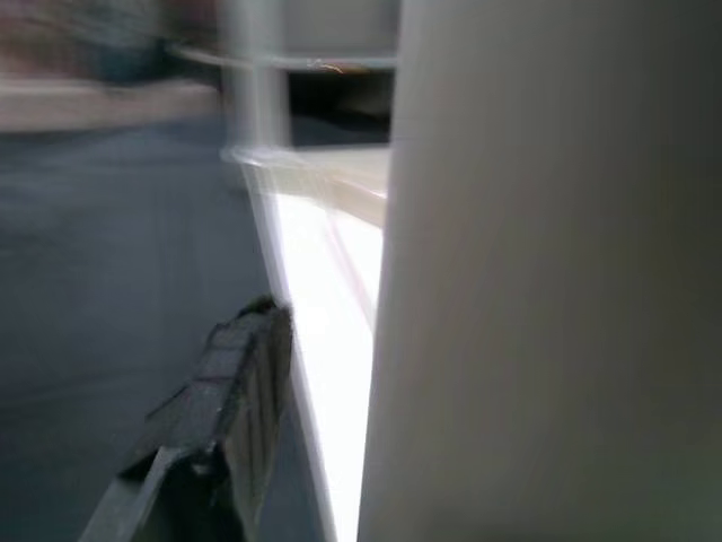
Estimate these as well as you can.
- Euclidean point (613, 36)–point (117, 247) (cm): 47.7
- point (613, 36) depth (cm): 4.8
- depth reading for point (476, 23) (cm): 5.1
- additional distance point (117, 247) beyond point (628, 50) (cm): 39.8
- distance from camera to point (141, 93) (cm): 95.4
